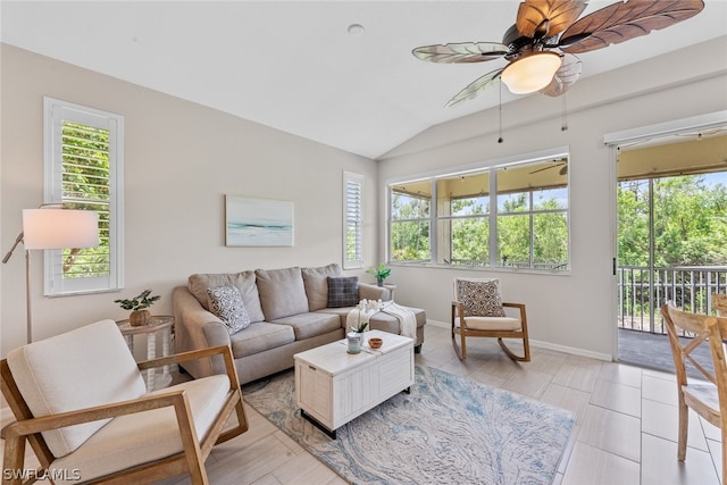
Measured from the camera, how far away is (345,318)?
3.45m

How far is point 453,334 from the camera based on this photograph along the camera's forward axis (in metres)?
3.50

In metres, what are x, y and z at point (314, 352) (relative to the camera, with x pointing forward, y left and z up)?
(2.30, 0.38, -0.85)

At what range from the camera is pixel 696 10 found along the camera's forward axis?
4.52 feet

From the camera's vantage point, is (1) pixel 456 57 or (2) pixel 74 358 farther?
(1) pixel 456 57

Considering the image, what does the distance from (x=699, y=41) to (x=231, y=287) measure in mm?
4862

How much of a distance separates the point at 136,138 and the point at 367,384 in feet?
9.96

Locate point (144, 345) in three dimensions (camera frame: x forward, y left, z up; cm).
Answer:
(281, 206, -97)

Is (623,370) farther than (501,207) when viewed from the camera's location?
No

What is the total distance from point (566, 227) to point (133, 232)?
462 centimetres

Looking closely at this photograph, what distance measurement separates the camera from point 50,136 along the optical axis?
2.40 metres

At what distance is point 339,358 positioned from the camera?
2.17m

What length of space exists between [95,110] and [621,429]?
4.79 meters

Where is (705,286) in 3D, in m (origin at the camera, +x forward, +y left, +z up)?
(4.00, -4.58, -0.59)

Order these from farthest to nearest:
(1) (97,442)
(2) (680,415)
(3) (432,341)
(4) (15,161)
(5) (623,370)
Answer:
1. (3) (432,341)
2. (5) (623,370)
3. (4) (15,161)
4. (2) (680,415)
5. (1) (97,442)

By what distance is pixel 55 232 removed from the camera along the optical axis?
76.4 inches

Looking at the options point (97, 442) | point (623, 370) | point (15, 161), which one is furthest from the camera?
point (623, 370)

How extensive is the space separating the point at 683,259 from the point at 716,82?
262 cm

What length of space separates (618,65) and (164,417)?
4694 mm

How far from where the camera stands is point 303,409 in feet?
7.08

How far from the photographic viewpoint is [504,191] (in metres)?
4.05

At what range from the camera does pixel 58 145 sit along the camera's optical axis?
243cm

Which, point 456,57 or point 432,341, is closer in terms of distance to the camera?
point 456,57
